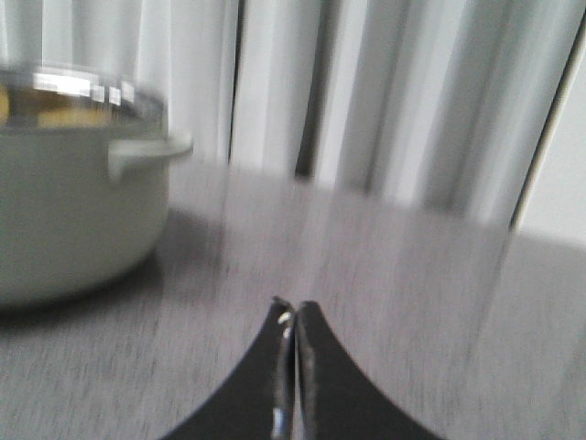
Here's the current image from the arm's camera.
Q: Point [149, 383] — depth?
A: 28.3cm.
Q: what depth is point [81, 207] at
A: 30.8cm.
Q: If you stretched a string from point [182, 108] straight to point [149, 383], how long would it be?
A: 52.9cm.
Q: Which is closer to where the photo was taken from, point [546, 143] or point [43, 425]?
A: Point [43, 425].
Q: Is point [490, 387] less than 60cm away from where the picture was taken? Yes or no?
A: Yes.
Q: What's the depth to point [288, 25]?
A: 64.6cm.
Q: If I drew a straight line from point [490, 387] to point [81, 207], how long would it be?
A: 31.8cm.
